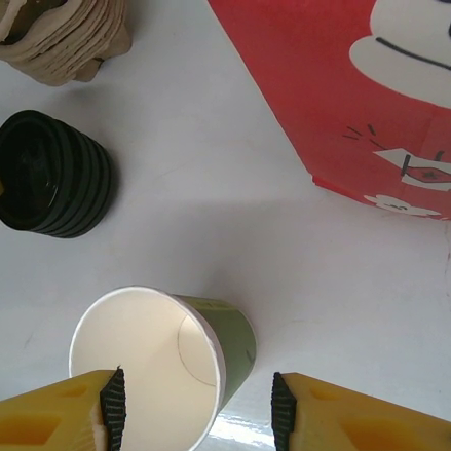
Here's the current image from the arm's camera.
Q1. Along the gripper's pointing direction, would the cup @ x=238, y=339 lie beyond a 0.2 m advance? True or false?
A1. False.

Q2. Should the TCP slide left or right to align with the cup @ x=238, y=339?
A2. right

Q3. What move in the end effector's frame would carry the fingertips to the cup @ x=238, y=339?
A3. 0.025 m to the right, 0.085 m down, 0.121 m forward.

